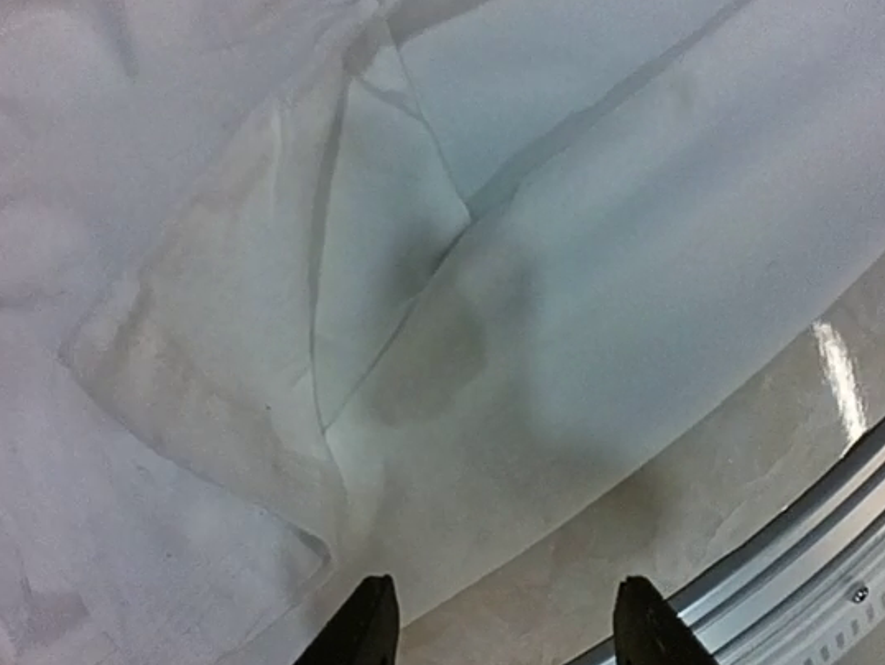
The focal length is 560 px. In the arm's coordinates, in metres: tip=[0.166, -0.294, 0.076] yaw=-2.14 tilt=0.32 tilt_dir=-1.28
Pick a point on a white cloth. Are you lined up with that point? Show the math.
White cloth: pixel (393, 234)
Where the gripper would land: (454, 448)
Offset right in the picture ≈ -0.015 m
Offset up in the picture ≈ 0.063 m
Picture right, in the arm's axes = (cos(yaw), sin(yaw)) = (cos(-2.14), sin(-2.14)) = (-0.539, -0.842)
Picture up, in the arm's axes = (-sin(yaw), cos(yaw)) = (0.842, -0.539)
Move = offset right × picture right + offset up × picture up = -0.015 × (-0.539, -0.842) + 0.063 × (0.842, -0.539) = (0.061, -0.021) m
Goal = tip + move = (0.166, -0.294) + (0.061, -0.021) = (0.227, -0.315) m
Distance to move = √(0.061² + (-0.021)²) = 0.065 m
Lined up (within 0.02 m)? 0.065 ≥ 0.02, so no
